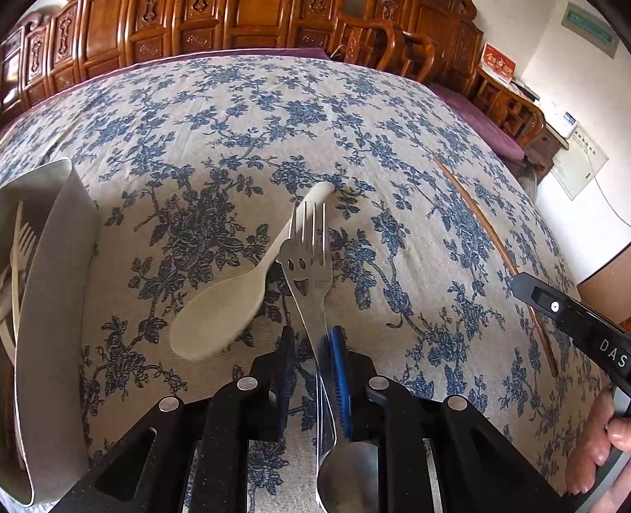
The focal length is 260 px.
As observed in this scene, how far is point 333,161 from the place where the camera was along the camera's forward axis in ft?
0.719

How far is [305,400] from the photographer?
115 millimetres

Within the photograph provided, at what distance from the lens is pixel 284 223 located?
0.171m

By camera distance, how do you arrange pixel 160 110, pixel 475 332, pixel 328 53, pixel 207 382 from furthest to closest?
pixel 328 53
pixel 160 110
pixel 475 332
pixel 207 382

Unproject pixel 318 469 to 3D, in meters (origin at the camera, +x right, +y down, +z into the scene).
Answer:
(0.002, 0.104, 0.095)

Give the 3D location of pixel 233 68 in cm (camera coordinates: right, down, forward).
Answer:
(-13.3, -31.2, 32.7)

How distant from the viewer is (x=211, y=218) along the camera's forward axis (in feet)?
0.531

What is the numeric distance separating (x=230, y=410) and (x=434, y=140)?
370 mm

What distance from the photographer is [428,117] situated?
13.92 inches

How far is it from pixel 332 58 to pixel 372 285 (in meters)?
1.017

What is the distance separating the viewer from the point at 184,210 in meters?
0.161

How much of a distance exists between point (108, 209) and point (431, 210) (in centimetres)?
27.0

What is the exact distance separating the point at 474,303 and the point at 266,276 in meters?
0.154

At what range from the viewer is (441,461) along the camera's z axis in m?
0.046

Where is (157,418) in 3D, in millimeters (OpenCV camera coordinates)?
(-45, 46, 52)

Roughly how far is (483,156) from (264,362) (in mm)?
431

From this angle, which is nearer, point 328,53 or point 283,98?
point 283,98

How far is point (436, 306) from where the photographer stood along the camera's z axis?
16.0 cm

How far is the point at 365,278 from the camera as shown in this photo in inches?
6.31

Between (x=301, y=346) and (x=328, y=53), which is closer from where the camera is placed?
(x=301, y=346)

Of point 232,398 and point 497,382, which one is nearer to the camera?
point 232,398

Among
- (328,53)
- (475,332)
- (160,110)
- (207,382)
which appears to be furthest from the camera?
(328,53)

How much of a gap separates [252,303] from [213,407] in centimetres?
6.9
